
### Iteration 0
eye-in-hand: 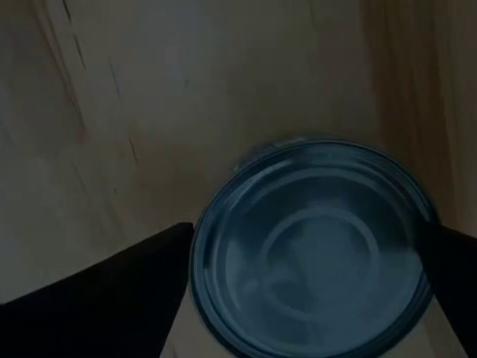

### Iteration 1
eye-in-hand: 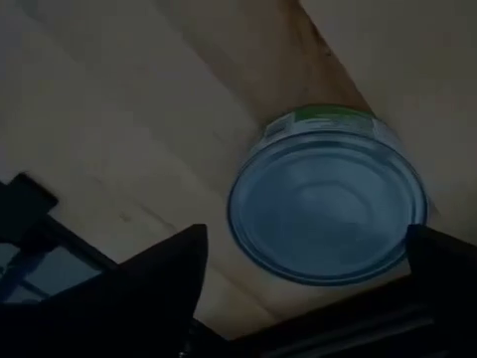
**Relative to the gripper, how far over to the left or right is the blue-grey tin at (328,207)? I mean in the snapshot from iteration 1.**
Looks like 1.0 centimetres right.

